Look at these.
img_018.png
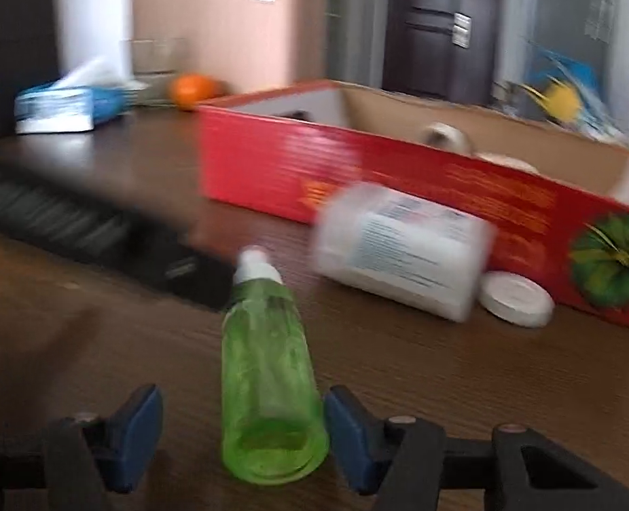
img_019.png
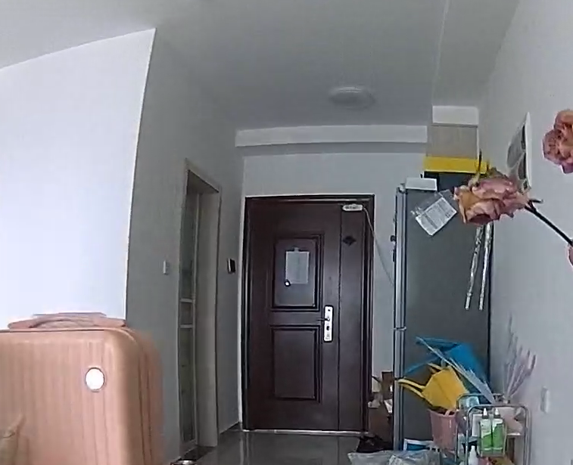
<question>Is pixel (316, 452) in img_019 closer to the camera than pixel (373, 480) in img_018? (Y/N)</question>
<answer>N</answer>
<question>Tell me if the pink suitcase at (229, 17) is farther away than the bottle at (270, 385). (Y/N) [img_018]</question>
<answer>Y</answer>
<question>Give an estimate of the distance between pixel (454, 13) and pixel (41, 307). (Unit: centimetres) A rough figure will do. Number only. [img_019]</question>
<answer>270</answer>
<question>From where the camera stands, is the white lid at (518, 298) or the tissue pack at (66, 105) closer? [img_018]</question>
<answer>white lid</answer>
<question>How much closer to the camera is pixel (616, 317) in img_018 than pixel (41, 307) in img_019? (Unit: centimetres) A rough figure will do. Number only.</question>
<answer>273</answer>
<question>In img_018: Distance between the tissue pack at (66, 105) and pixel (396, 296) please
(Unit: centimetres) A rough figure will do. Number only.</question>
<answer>49</answer>
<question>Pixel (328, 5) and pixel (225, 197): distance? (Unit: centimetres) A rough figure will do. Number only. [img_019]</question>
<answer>216</answer>
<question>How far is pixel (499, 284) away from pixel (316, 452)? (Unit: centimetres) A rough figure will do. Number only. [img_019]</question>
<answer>208</answer>
